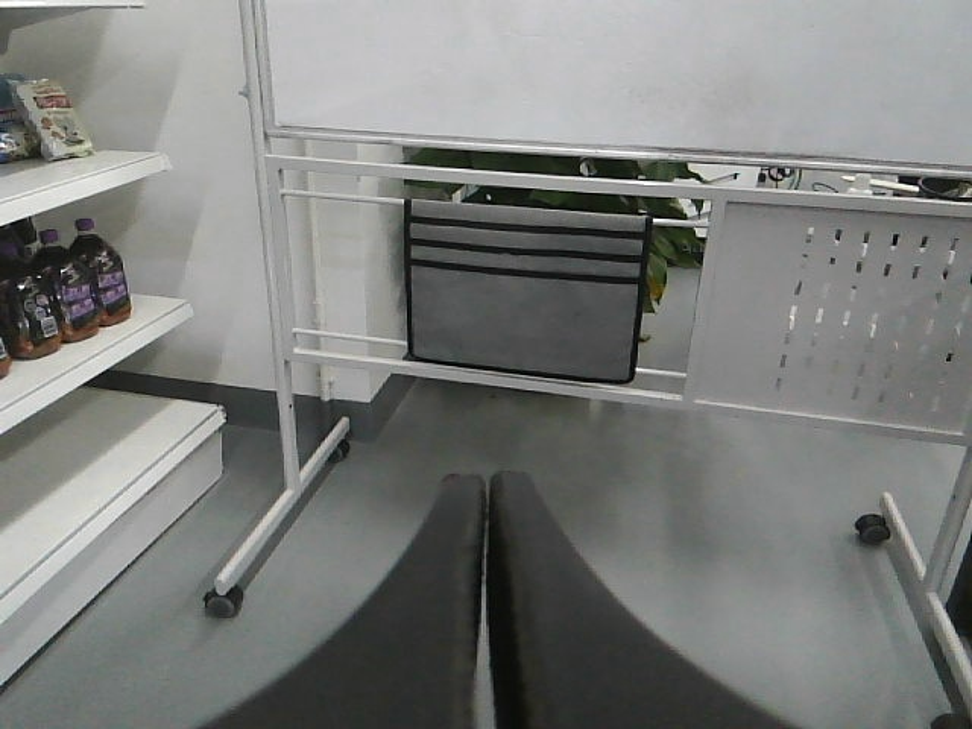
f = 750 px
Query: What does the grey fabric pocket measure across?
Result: around 0.40 meters
